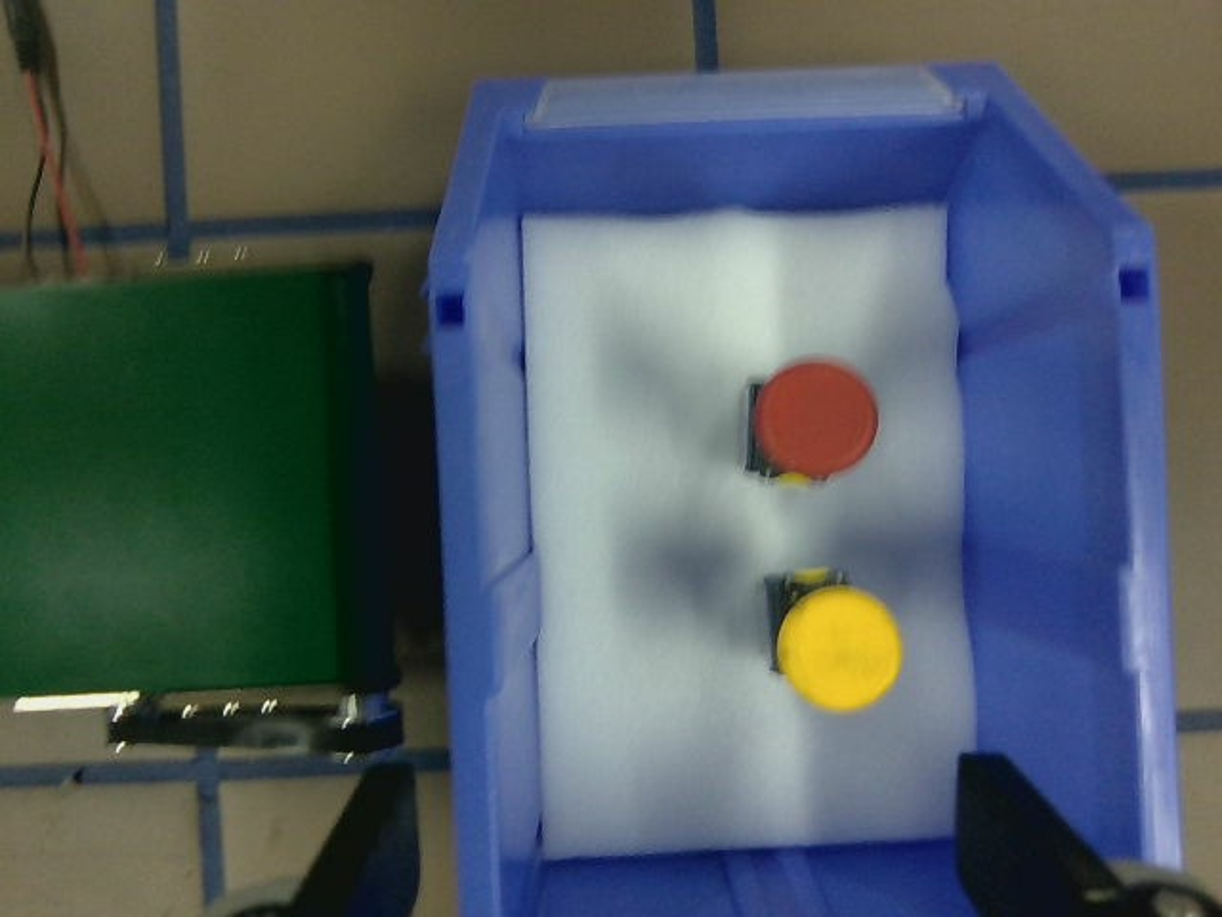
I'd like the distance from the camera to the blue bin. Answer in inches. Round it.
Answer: 11 inches.
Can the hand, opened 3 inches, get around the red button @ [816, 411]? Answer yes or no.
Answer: yes
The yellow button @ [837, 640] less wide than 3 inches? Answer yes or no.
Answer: yes
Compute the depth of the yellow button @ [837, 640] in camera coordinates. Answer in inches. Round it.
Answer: I'd estimate 11 inches.
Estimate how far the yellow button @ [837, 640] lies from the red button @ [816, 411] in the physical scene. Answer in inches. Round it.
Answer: That's roughly 3 inches.
